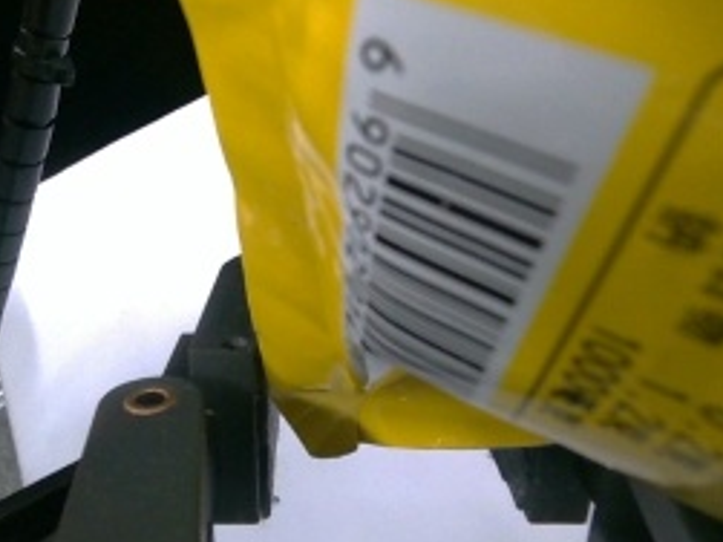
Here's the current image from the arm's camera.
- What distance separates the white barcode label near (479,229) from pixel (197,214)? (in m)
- ~0.283 metres.
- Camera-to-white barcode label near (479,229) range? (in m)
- ~0.060 metres.
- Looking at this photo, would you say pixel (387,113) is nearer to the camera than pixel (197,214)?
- Yes.
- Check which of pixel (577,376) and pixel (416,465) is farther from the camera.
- Pixel (416,465).
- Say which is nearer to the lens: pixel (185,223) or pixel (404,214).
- Pixel (404,214).
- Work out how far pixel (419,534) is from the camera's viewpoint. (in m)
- ~0.197 metres.
